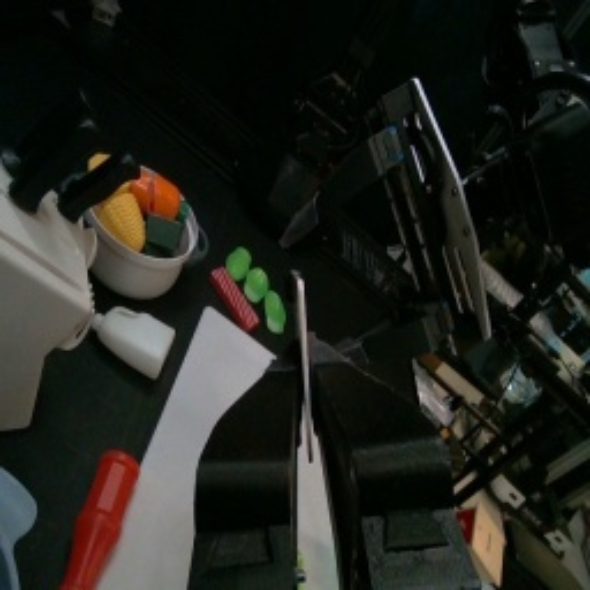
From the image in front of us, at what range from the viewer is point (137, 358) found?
34.2 centimetres

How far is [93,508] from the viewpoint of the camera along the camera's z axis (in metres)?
0.246

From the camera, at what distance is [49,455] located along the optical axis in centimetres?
27.3

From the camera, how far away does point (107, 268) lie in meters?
0.377

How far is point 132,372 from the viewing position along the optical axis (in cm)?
35.0

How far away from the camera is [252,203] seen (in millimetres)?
670

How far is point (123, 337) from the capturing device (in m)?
0.340
